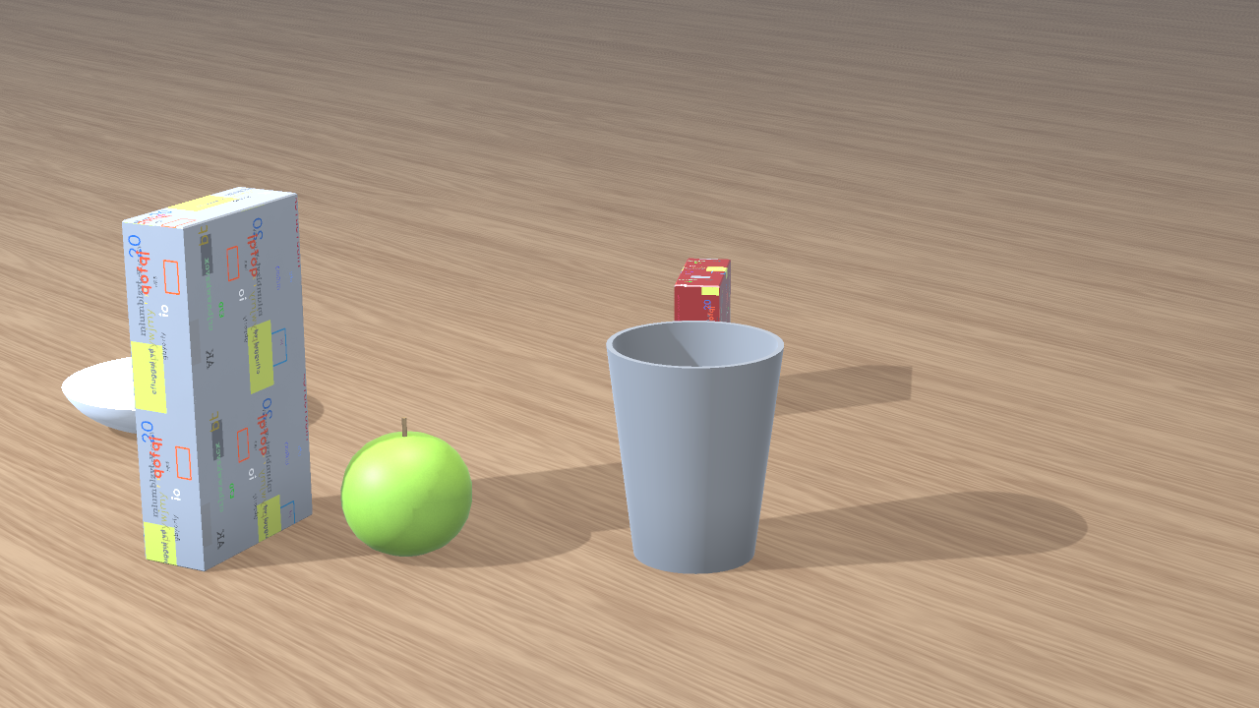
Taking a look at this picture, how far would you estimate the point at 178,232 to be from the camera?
1044mm

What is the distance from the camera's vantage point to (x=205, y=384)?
1.073 meters

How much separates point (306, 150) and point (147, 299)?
3.935 feet

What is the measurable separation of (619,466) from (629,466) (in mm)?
165

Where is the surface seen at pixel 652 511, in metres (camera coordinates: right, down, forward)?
(0.012, 0.080, 1.082)

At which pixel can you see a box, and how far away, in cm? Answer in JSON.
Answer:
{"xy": [218, 374], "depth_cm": 108.2}

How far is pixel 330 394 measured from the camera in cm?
139.3

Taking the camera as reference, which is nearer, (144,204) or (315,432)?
(315,432)

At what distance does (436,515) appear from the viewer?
1.085 m

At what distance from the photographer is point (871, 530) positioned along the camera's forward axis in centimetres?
114.7

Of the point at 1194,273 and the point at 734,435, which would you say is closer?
the point at 734,435

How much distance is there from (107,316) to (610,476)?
0.529 m

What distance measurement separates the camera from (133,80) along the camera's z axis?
2735 mm

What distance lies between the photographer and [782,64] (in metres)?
2.850

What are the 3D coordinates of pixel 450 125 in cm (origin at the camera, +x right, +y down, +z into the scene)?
(-20.1, -25.8, 239.5)

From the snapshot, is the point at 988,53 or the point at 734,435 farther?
the point at 988,53

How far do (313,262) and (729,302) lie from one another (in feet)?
1.646

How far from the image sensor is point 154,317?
3.493 ft
